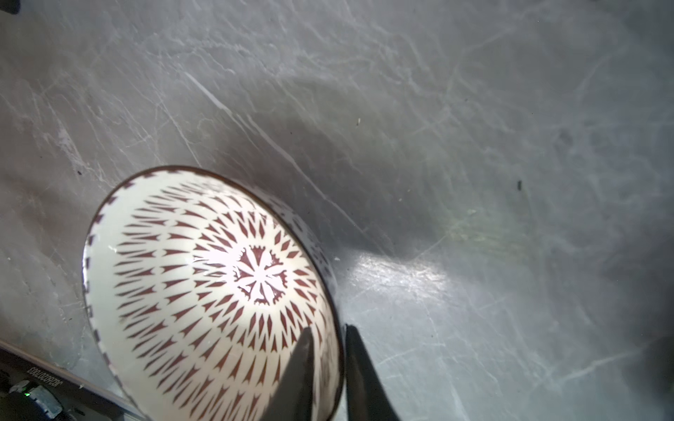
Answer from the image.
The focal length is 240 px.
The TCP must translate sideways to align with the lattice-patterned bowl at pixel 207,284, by 6.7 cm left.
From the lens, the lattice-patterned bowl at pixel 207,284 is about 13.2 cm away.
